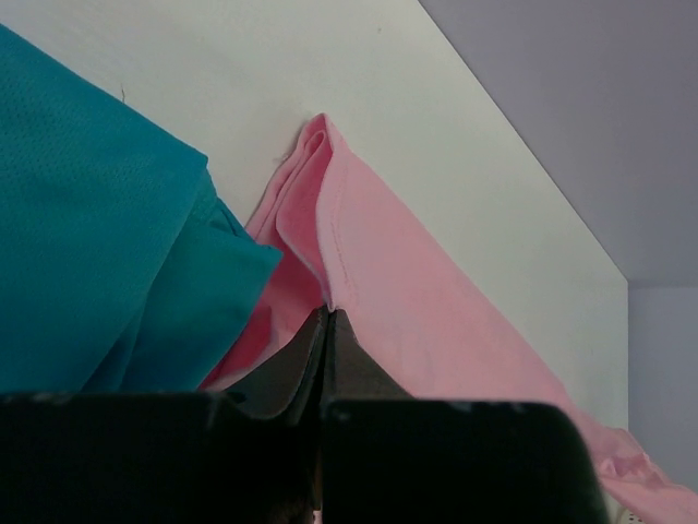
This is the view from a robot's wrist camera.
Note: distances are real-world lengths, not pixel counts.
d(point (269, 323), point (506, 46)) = 28.8 cm
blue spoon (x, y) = no blue spoon visible
